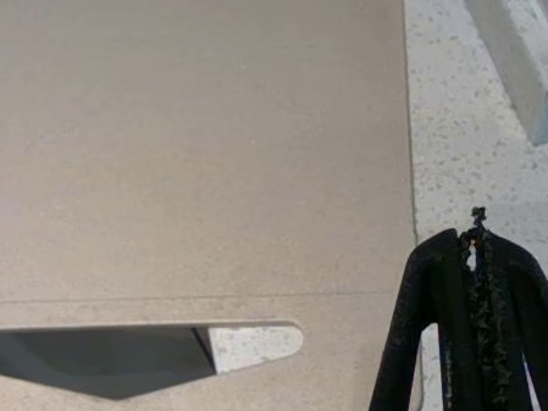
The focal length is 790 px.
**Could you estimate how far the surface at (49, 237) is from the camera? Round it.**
~37 cm.

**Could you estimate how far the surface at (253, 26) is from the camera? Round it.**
~43 cm.

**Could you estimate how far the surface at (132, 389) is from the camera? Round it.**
~33 cm.

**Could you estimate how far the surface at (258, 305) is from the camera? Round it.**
~34 cm.

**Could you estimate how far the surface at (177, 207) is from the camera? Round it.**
~37 cm.

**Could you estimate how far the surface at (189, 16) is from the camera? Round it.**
~44 cm.

